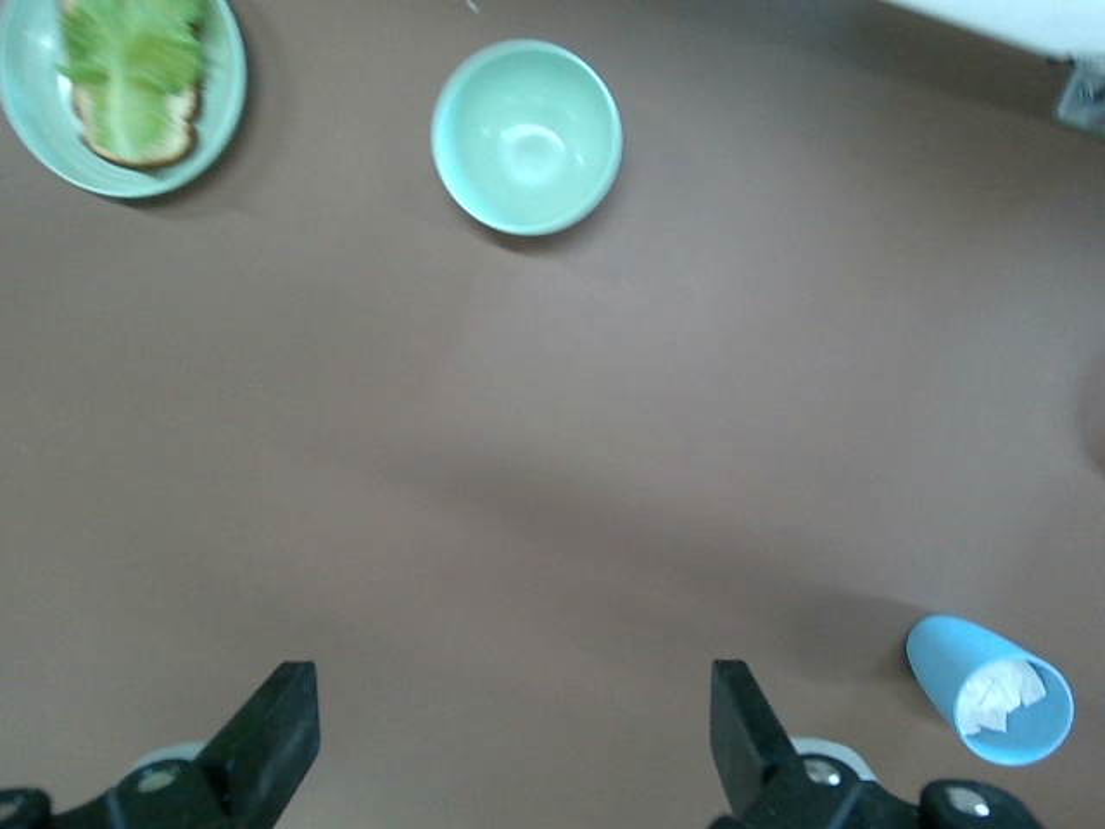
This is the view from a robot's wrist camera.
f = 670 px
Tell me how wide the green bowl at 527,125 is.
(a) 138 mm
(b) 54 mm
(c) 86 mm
a
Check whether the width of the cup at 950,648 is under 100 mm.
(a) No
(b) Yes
b
